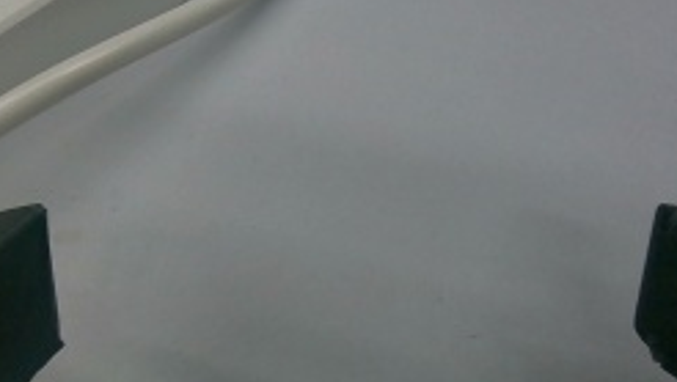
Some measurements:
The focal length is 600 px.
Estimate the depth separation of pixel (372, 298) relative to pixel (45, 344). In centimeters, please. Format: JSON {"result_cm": 4.1}
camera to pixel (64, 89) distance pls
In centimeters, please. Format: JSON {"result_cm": 12.4}
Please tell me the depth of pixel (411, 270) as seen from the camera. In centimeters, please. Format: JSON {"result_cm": 12.6}
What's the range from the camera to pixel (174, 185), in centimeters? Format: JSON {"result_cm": 13.5}
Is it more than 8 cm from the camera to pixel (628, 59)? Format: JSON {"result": true}
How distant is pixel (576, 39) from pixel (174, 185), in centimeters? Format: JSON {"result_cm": 10.7}
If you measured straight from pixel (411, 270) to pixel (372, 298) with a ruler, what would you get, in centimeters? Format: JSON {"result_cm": 1.0}
